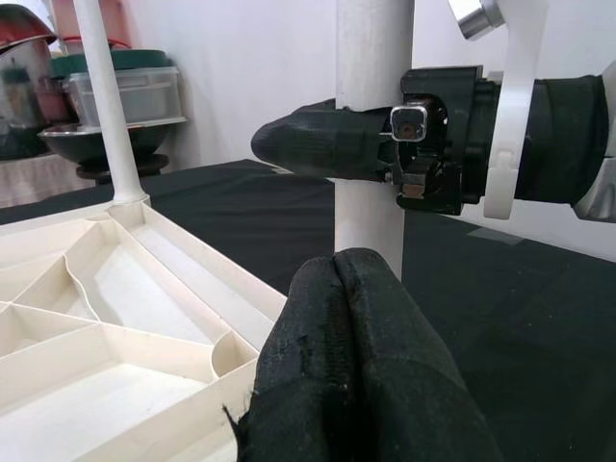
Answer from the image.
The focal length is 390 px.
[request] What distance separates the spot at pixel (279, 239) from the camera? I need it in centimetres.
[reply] The camera is 49 centimetres from the spot at pixel (279, 239).
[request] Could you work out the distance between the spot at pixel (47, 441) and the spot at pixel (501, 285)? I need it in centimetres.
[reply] Best guess: 38 centimetres.
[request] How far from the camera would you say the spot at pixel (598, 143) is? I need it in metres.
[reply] That's 0.15 metres.
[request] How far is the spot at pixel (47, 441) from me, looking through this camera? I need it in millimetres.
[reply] 219 millimetres from the camera.
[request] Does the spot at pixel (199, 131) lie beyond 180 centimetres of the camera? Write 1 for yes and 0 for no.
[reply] 0
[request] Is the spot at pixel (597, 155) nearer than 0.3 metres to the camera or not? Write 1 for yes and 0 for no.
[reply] 1
